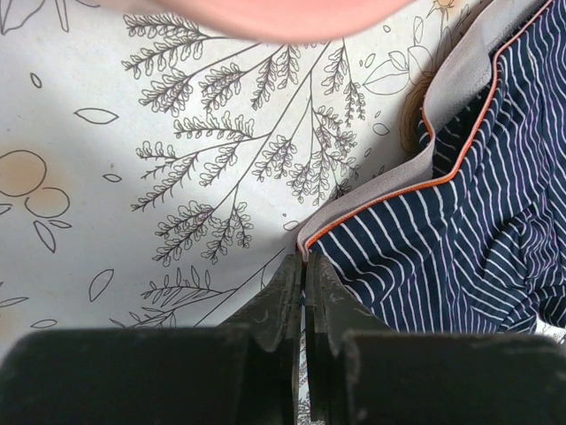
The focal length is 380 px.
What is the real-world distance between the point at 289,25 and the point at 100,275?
100mm

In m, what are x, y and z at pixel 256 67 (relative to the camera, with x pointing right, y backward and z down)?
(-0.008, -0.126, -0.047)

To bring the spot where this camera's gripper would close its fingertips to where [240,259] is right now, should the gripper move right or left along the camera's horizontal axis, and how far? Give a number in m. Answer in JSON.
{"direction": "left", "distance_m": 0.026}

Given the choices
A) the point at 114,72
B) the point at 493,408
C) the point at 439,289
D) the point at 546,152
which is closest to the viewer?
the point at 493,408

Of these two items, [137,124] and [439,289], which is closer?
[137,124]

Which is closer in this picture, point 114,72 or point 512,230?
point 114,72

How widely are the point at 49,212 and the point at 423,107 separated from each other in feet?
0.48

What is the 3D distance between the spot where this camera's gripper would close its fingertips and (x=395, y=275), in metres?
0.05

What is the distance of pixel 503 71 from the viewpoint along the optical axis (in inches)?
7.16

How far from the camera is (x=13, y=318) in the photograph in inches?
4.44

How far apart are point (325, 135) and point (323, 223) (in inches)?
1.40

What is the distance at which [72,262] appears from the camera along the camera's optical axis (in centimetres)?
11.6

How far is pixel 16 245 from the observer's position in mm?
108

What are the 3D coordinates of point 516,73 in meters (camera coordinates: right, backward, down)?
(0.124, -0.191, -0.073)

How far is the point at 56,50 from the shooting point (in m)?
0.10

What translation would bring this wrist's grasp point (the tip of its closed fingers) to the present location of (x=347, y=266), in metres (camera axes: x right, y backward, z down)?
(0.018, -0.016, 0.003)

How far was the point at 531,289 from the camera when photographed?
26.5 cm

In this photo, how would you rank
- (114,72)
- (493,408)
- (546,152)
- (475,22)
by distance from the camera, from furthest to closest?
(546,152) → (475,22) → (114,72) → (493,408)

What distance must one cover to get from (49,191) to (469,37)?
0.17 metres

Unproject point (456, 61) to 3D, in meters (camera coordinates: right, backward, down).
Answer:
(0.079, -0.166, -0.068)

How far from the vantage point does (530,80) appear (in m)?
0.20

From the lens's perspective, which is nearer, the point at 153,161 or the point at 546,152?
the point at 153,161

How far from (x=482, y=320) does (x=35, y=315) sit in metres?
0.25

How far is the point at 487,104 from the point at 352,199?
86 mm

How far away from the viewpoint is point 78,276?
0.12 meters

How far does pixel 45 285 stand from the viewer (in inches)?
4.50

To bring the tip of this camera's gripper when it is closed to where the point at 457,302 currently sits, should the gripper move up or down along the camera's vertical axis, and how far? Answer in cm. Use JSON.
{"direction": "down", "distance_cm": 3.4}
